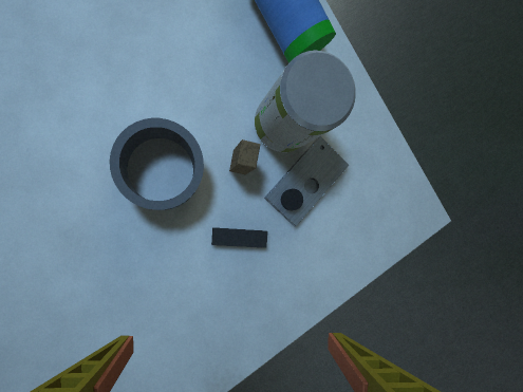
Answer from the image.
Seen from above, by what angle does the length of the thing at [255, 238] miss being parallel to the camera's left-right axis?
roughly 4 deg
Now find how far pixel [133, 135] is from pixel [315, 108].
roughly 18 cm
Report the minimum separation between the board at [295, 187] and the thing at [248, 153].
roughly 4 cm
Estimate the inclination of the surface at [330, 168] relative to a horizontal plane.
roughly 0 deg
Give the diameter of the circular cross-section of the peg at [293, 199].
roughly 3 cm
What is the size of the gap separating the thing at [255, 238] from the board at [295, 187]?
roughly 3 cm
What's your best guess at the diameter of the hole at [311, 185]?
roughly 2 cm
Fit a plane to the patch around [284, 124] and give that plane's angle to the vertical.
roughly 0 deg
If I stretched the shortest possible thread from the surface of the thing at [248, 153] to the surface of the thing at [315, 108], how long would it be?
roughly 2 cm
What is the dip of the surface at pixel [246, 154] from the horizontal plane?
roughly 0 deg
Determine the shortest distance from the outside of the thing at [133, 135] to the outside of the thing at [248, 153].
roughly 3 cm
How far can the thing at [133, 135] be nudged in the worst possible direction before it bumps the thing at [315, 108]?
roughly 8 cm
